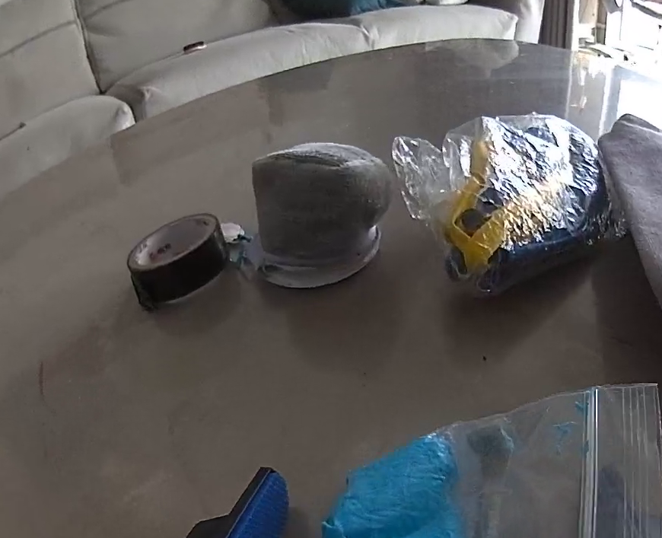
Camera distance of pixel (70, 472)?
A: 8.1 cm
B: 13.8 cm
B
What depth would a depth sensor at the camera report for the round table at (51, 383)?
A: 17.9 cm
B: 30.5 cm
A
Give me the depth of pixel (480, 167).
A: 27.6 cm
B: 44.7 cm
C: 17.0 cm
C
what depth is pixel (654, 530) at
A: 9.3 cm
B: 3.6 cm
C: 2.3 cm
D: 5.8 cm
D
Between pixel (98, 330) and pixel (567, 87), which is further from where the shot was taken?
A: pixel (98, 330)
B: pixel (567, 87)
B
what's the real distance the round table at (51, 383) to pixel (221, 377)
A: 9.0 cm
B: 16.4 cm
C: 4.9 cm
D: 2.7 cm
A
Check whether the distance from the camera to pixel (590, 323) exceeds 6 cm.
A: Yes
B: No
A
